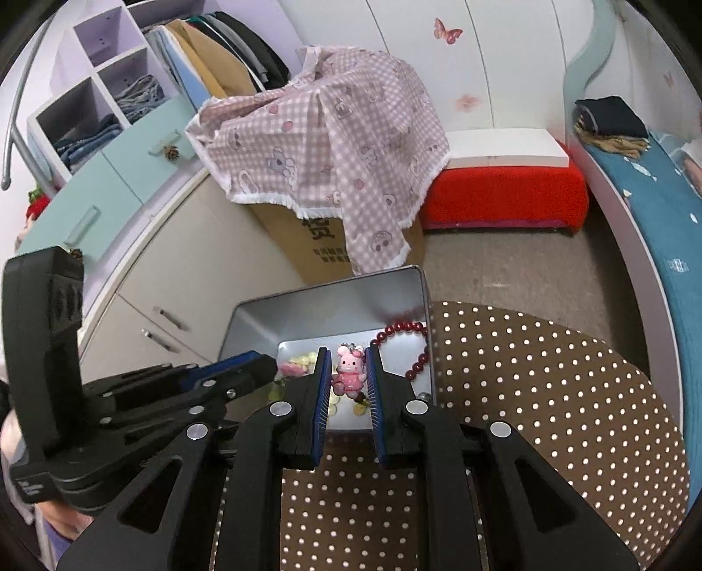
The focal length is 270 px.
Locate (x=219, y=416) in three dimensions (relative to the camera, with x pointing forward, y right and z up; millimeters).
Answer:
(103, -57, -56)

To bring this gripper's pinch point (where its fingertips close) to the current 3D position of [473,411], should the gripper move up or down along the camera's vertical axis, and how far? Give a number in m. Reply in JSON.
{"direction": "down", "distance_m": 0.041}

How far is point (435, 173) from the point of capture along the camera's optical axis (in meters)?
0.917

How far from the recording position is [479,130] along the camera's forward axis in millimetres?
979

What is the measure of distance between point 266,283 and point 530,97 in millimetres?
1404

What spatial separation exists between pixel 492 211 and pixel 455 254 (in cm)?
25.3

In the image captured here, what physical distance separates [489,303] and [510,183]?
47.4 centimetres

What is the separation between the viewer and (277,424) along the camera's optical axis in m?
0.068

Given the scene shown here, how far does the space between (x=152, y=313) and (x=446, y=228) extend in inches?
48.43

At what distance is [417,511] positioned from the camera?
0.410ft

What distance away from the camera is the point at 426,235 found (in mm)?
1238

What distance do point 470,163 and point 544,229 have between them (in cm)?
49.2

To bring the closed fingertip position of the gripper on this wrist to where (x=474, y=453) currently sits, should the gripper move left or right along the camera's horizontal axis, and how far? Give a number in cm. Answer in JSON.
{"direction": "right", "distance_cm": 3.4}

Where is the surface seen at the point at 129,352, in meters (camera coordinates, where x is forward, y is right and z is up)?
(0.516, -0.552, -0.154)

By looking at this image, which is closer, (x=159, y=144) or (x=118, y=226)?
(x=118, y=226)

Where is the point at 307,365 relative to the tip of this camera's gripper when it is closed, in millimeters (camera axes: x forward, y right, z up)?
(89, -33, -24)

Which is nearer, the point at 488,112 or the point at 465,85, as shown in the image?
the point at 465,85

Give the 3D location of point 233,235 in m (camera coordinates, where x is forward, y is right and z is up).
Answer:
(0.826, -0.372, 0.188)

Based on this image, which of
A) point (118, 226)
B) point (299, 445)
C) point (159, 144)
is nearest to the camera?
point (299, 445)

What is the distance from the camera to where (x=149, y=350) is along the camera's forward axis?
1.879 feet

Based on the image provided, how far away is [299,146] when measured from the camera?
55.1 centimetres

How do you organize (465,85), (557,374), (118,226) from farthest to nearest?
1. (465,85)
2. (118,226)
3. (557,374)

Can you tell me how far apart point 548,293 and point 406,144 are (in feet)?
2.476

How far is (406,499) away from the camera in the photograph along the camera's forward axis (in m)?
0.133

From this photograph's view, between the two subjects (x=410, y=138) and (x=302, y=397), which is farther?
(x=410, y=138)

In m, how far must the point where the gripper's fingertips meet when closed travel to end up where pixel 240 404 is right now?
0.092

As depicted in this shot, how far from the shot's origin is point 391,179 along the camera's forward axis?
2.239 feet
